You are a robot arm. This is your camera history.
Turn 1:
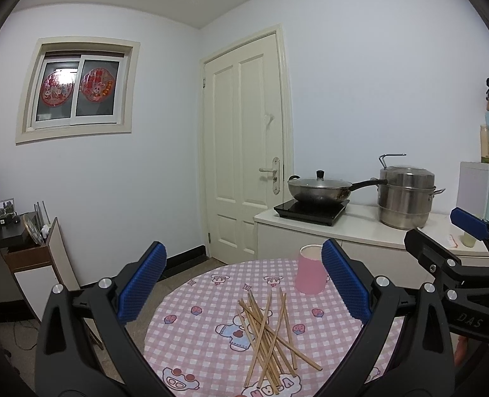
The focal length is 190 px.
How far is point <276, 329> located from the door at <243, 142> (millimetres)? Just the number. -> 1323
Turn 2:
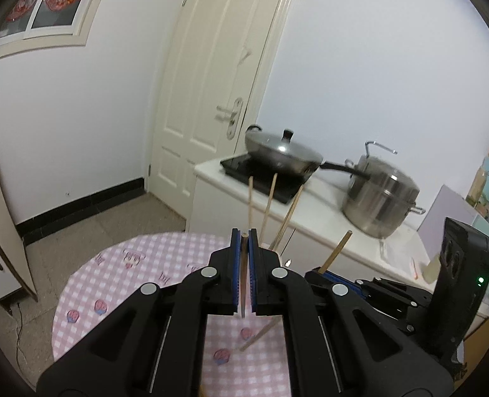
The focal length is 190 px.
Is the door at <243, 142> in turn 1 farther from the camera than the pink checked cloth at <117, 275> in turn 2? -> yes
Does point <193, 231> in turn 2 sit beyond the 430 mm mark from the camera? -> yes
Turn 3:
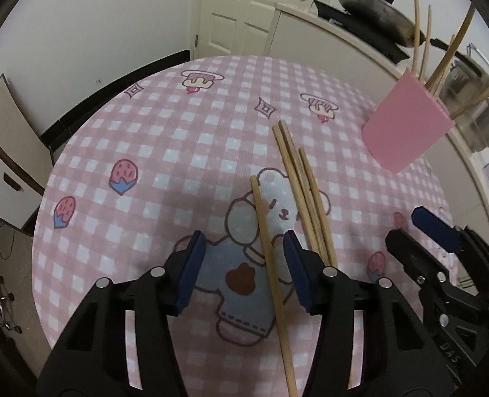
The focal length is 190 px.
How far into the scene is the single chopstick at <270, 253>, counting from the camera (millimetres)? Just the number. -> 128
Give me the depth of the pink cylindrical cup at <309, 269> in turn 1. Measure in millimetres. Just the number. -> 418
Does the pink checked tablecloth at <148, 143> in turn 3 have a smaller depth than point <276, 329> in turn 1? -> yes
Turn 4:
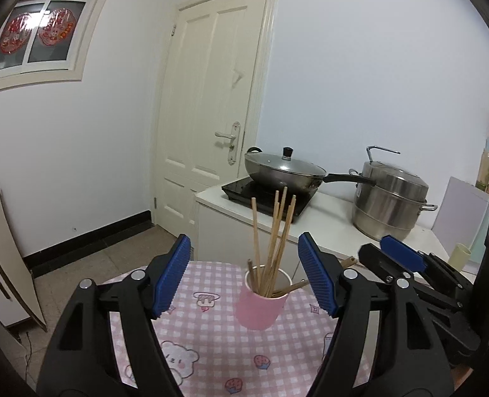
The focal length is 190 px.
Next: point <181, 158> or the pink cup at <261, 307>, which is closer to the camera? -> pink cup at <261, 307>
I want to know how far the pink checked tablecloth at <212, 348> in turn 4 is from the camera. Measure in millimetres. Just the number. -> 253
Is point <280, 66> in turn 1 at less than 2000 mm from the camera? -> yes
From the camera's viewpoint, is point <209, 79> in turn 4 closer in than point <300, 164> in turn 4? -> no
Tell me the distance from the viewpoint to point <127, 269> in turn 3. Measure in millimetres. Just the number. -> 107
